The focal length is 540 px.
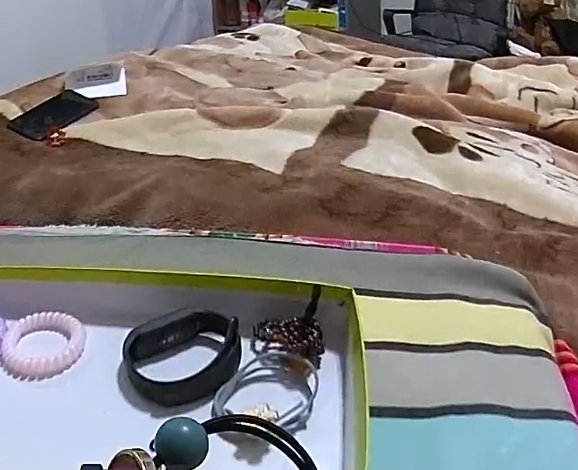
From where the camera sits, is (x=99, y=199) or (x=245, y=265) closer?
(x=245, y=265)

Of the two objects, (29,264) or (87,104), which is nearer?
(29,264)

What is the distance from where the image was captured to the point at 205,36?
2516mm

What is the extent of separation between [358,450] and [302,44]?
1408 millimetres

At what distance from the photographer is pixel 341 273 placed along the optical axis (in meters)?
0.366

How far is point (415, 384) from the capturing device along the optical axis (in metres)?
0.277

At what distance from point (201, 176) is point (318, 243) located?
281mm

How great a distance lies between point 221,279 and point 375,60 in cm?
116.1

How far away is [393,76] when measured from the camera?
1.136m

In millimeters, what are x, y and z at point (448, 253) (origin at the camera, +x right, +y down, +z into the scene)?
(120, 9, 390)

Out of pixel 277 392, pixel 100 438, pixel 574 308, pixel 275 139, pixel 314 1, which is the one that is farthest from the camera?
pixel 314 1

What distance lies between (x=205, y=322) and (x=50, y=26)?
1.799 m

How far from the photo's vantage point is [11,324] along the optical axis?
0.301 meters

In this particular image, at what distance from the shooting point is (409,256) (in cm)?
38.6

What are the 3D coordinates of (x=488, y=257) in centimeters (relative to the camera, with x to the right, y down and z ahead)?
(21.1, 1.4, 53.4)

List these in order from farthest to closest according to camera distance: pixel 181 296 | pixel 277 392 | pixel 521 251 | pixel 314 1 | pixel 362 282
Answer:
1. pixel 314 1
2. pixel 521 251
3. pixel 362 282
4. pixel 181 296
5. pixel 277 392

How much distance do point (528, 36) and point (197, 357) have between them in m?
2.349

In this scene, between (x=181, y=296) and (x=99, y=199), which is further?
(x=99, y=199)

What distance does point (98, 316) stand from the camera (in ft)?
0.999

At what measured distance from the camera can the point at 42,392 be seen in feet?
0.820

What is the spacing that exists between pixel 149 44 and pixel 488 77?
1.528m

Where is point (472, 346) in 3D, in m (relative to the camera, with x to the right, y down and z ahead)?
(0.113, 0.060, 0.305)

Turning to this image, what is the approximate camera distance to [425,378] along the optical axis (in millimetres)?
281
